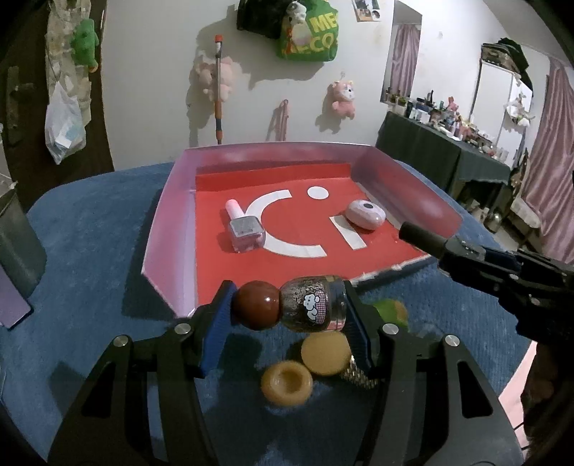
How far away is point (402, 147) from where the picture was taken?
124.5 centimetres

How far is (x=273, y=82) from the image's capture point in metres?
1.04

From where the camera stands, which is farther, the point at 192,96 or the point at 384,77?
the point at 384,77

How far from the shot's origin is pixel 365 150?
35.6cm

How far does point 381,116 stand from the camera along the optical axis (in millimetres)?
1339

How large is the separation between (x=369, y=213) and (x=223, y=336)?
23.0 cm

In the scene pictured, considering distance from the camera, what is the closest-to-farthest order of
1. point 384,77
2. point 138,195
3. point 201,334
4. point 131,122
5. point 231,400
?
point 201,334 → point 231,400 → point 138,195 → point 131,122 → point 384,77

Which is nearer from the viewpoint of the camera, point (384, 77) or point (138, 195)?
point (138, 195)

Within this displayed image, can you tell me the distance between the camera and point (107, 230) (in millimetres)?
229

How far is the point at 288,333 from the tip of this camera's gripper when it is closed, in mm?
61

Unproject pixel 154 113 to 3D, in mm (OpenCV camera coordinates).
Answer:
(-721, -638, 941)

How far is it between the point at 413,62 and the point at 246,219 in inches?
69.74

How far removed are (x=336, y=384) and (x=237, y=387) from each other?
0.238 ft

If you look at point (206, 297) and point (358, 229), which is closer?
point (206, 297)

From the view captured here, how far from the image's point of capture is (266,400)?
120 millimetres

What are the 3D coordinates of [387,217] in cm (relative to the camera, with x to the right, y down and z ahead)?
(15.2, -1.8, 30.4)

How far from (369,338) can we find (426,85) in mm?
1974

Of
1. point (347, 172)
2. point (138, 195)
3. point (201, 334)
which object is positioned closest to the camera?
point (201, 334)

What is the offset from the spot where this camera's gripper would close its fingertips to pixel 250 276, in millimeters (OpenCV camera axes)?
(-33, 10, 74)

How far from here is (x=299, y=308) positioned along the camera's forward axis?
97mm

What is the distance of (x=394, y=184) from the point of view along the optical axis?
12.29 inches

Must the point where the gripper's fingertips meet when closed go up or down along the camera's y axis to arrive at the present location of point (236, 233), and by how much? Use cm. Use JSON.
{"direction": "up", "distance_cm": 3.1}

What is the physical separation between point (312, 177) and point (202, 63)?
3.324ft

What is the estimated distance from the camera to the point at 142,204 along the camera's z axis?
0.915 feet

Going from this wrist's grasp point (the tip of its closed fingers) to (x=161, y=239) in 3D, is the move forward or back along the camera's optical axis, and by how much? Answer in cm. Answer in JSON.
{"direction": "forward", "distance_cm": 2.8}

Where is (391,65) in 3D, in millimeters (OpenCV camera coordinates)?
(735, -1126, 1080)

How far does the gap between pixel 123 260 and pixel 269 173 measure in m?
0.24
